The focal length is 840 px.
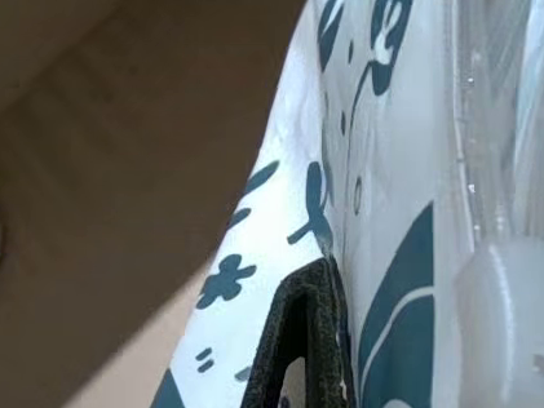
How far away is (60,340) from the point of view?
0.875 feet

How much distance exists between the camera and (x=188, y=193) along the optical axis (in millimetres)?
289

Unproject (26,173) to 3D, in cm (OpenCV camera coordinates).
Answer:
(-9.5, -1.1, 33.1)

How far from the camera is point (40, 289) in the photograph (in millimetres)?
285

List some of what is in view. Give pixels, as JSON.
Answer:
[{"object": "bag", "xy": [375, 35]}, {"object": "translucent zip slider", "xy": [525, 337]}]

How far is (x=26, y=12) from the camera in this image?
1.166ft

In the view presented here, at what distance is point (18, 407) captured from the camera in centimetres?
25.5

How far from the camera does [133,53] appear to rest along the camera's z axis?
1.163ft

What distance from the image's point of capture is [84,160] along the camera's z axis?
0.322m

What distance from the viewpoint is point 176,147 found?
0.306 m

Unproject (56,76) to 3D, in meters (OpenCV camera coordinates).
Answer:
(-0.091, -0.053, 0.365)
